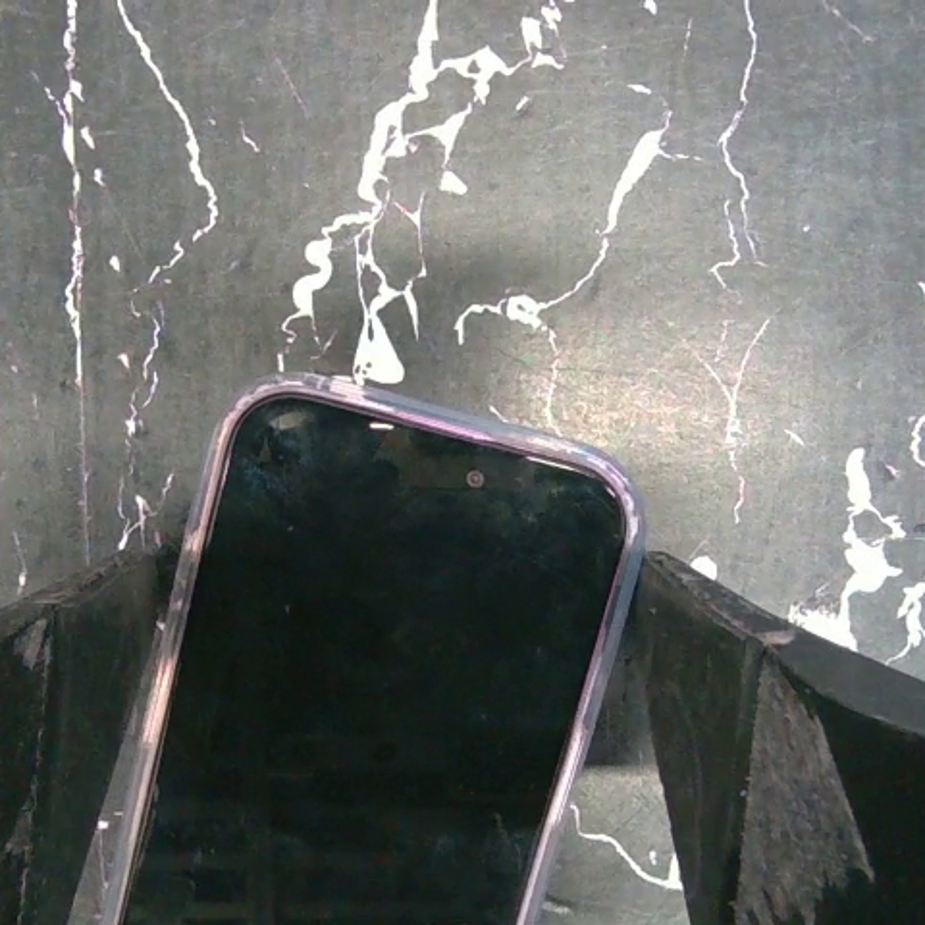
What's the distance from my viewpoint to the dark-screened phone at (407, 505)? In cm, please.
15 centimetres, roughly.
